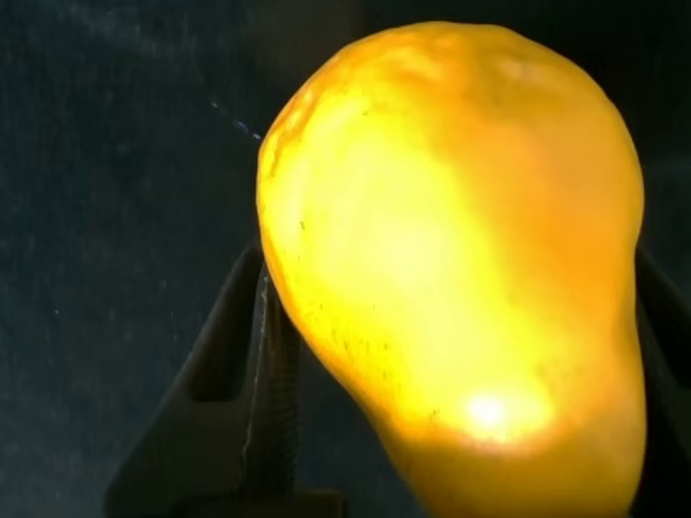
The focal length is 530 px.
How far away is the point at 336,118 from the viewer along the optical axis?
0.255 feet

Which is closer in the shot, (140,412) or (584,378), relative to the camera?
(584,378)

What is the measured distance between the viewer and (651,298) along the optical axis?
0.089 m

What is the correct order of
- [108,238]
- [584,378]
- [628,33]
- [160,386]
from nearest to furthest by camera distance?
[584,378], [628,33], [108,238], [160,386]

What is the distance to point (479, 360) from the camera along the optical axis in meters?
0.064

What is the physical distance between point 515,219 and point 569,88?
2.8 cm

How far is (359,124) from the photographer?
7.5cm

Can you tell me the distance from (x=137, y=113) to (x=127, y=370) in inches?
2.89

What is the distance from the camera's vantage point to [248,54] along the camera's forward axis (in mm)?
106

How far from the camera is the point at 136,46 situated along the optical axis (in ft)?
0.347

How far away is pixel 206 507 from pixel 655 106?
11.6 centimetres

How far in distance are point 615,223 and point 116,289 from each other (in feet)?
0.378

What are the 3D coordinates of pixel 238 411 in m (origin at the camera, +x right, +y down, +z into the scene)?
(-0.015, 0.022, 0.079)

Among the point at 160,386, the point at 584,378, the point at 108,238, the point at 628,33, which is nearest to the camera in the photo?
the point at 584,378

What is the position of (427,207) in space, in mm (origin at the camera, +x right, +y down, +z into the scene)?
(11, -7, 68)

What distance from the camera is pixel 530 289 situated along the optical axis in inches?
2.59

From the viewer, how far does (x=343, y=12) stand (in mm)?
101

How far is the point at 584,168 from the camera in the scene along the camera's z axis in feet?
0.245

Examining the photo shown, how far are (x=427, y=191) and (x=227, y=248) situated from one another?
73mm

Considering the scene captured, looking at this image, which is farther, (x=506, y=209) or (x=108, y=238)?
(x=108, y=238)

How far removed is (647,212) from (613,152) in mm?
54

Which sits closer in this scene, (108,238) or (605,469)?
(605,469)

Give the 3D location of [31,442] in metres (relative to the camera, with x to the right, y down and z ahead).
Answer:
(-0.092, 0.054, 0.164)
